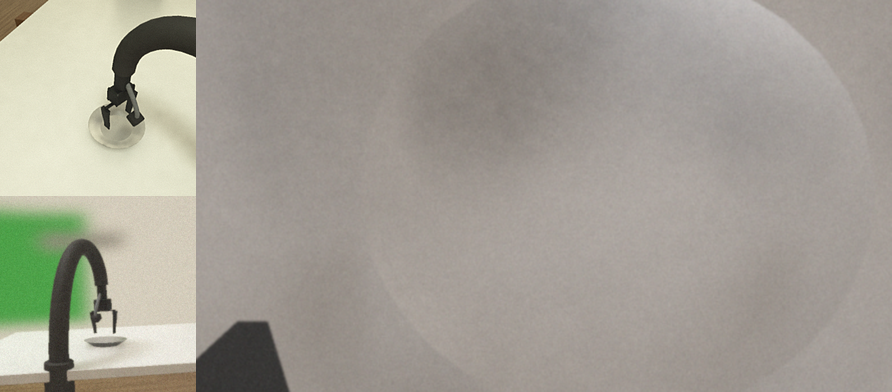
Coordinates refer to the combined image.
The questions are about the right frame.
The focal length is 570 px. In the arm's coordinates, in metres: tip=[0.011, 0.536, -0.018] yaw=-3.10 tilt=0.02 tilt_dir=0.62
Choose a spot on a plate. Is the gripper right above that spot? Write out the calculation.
Plate: pixel (617, 161)
Going straight down, the gripper lands at: (619, 222)
Error right in the image ≈ 0.000 m
Error up in the image ≈ 0.014 m
Image right, in the arm's axes = (cos(yaw), sin(yaw)) = (cos(-3.10), sin(-3.10)) = (-0.999, -0.042)
Image up, in the arm's axes = (-sin(yaw), cos(yaw)) = (0.042, -0.999)
Move = error right × image right + error up × image up = 0.000 × (-0.999, -0.042) + 0.014 × (0.042, -0.999) = (0.001, -0.014) m
Target = tip + move = (0.011, 0.536) + (0.001, -0.014) = (0.012, 0.522) m
Distance to move = √(0.001² + (-0.014)²) = 0.014 m
Lined up (within 0.02 m)? 0.014 < 0.02, so yes
